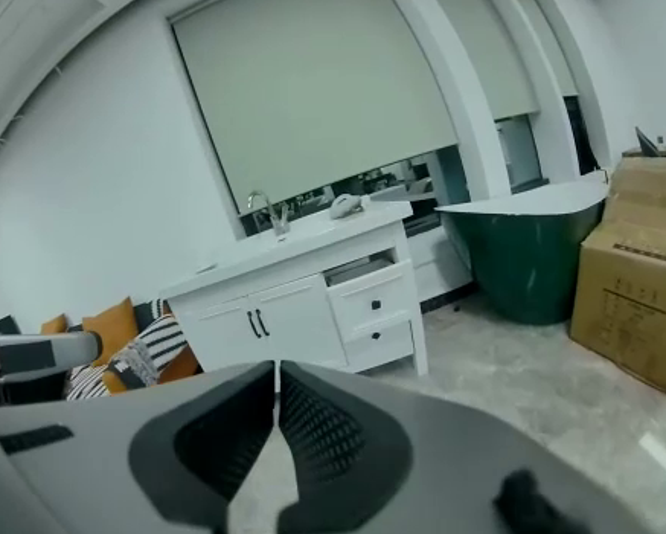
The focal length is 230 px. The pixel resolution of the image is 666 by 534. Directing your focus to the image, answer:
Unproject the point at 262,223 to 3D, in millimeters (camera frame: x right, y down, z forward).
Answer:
(-498, -314, 1583)

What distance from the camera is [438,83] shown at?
4.275ft

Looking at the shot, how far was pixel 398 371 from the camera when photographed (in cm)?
113.9

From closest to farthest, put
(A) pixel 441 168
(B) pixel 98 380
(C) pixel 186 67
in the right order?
(B) pixel 98 380, (C) pixel 186 67, (A) pixel 441 168

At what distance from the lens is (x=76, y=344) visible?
0.10m

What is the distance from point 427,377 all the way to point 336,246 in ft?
2.52

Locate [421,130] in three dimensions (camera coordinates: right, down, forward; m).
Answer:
(0.618, -0.872, 1.384)

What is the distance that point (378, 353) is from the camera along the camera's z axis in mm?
1000

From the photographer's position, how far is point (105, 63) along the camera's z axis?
0.74m

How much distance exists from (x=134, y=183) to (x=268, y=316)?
3.939 feet

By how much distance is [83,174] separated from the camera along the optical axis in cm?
92.8

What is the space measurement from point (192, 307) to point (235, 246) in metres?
0.44

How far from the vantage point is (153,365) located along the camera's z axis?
883 mm

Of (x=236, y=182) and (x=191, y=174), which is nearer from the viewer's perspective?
(x=191, y=174)

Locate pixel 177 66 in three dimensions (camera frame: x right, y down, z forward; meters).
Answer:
(-0.909, -1.284, 0.924)

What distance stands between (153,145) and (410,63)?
1773 millimetres

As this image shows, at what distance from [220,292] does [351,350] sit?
59.3 cm

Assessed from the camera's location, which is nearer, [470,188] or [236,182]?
[236,182]

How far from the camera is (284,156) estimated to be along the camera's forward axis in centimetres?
131.4

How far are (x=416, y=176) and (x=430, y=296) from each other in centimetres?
98.4

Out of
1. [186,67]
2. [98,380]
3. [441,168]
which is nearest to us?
[98,380]

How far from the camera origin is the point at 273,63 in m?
1.13

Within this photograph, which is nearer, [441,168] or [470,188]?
[470,188]
